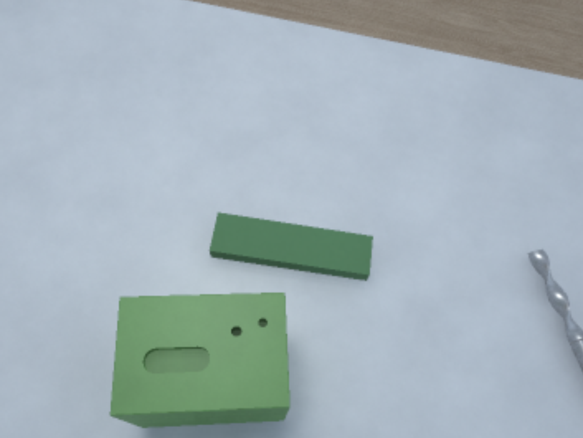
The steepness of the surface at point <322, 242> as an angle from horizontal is 0 degrees.
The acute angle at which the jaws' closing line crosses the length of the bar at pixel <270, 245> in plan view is 7 degrees.
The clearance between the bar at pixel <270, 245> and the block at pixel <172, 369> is 1.7 inches.
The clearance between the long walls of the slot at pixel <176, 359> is 0.5 inches.
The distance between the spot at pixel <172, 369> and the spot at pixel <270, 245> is 4.8 inches.
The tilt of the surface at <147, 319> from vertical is 90 degrees.
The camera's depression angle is 63 degrees.
